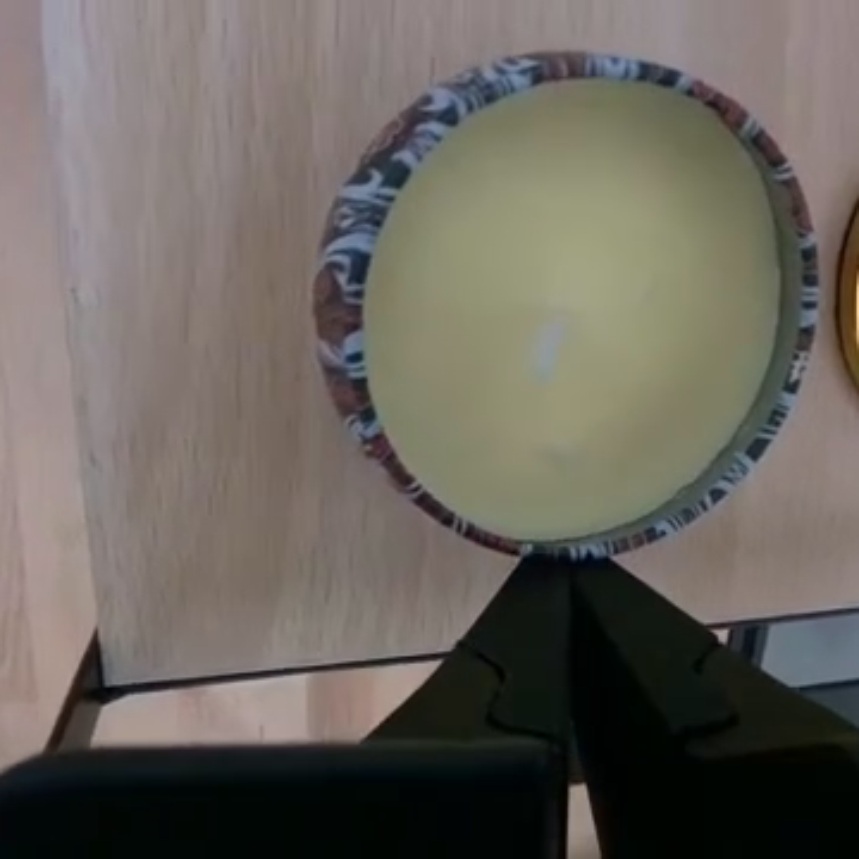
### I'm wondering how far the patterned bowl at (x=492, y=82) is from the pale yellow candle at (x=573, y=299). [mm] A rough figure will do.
Roughly 27 mm

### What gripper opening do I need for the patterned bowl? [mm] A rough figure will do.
Roughly 61 mm

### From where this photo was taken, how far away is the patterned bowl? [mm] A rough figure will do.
Roughly 77 mm

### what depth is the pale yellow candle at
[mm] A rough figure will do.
Roughly 93 mm

